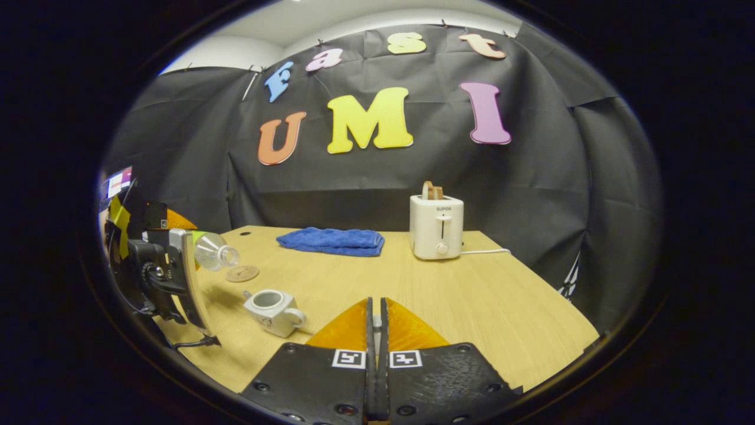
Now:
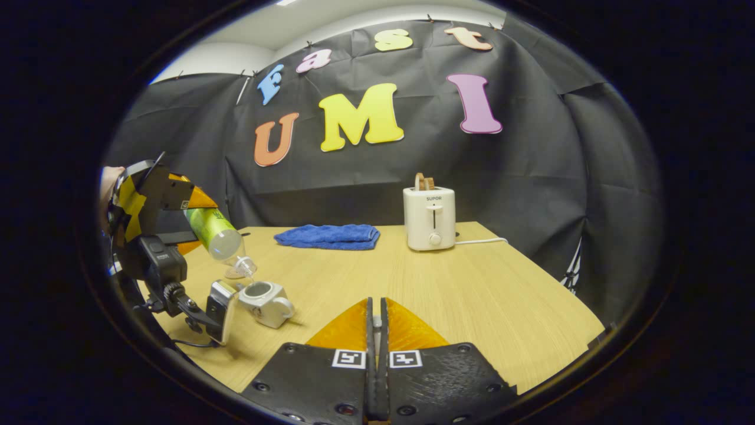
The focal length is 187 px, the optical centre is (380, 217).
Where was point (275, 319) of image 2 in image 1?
[285, 328]
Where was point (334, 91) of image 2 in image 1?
[344, 92]
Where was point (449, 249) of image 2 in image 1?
[454, 259]
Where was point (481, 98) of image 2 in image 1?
[492, 107]
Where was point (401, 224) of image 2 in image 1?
[406, 231]
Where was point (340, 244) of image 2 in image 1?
[344, 250]
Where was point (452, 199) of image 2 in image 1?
[461, 210]
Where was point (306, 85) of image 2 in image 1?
[315, 85]
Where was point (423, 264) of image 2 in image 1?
[429, 273]
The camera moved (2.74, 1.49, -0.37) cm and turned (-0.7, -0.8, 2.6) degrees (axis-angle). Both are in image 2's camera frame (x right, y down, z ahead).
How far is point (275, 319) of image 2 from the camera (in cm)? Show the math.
In image 1: (285, 328)
Lens distortion: too large to triangulate
Estimated depth ≈ 18.9 cm
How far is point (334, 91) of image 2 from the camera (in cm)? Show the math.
In image 1: (344, 92)
Lens distortion: too large to triangulate
Estimated depth ≈ 64.4 cm
